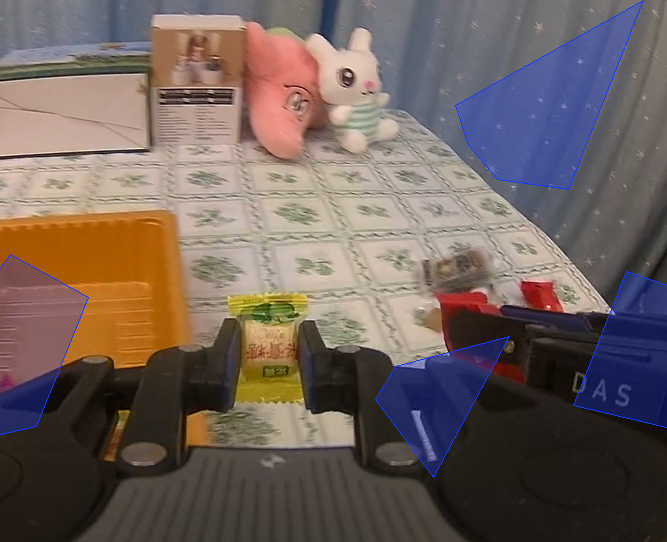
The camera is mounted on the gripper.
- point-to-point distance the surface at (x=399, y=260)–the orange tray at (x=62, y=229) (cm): 35
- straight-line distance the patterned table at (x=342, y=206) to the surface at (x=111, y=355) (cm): 33
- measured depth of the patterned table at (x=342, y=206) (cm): 55
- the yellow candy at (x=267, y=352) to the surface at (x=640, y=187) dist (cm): 130
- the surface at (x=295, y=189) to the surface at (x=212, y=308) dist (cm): 23
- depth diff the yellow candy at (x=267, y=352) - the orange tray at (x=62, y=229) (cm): -19
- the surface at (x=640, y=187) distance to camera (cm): 102
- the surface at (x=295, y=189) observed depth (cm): 56
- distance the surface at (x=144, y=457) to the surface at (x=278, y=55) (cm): 64
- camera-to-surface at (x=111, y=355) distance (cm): 32
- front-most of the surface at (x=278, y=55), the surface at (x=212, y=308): surface at (x=212, y=308)
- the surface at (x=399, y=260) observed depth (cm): 50
